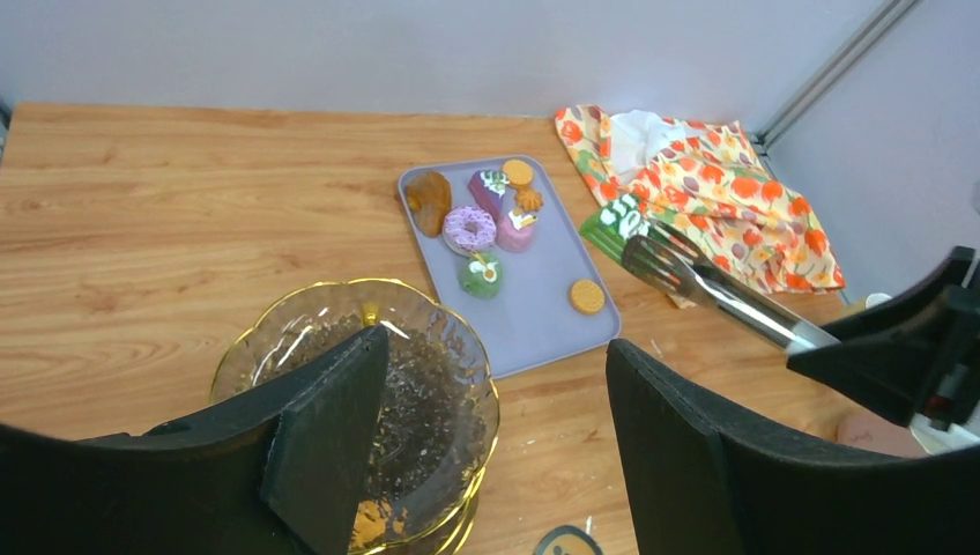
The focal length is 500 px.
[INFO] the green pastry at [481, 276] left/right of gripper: Left.
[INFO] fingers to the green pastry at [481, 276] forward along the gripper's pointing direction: 12 in.
